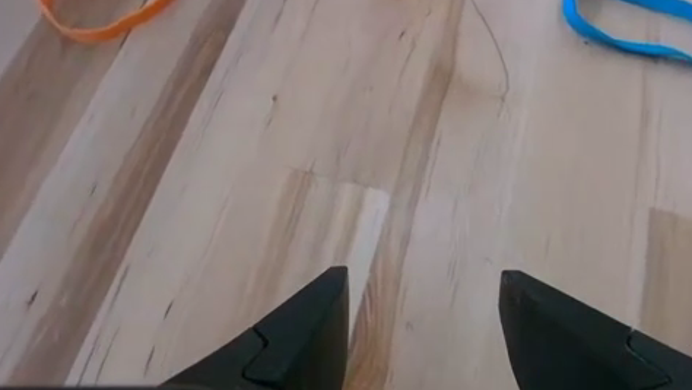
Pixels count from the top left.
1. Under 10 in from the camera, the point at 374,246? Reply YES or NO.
YES.
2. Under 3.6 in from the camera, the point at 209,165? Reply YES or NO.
NO.
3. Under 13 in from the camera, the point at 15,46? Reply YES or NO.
YES.
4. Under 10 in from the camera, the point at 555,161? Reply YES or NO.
YES.
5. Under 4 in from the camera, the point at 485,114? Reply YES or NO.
NO.
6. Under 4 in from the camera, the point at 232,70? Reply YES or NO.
NO.
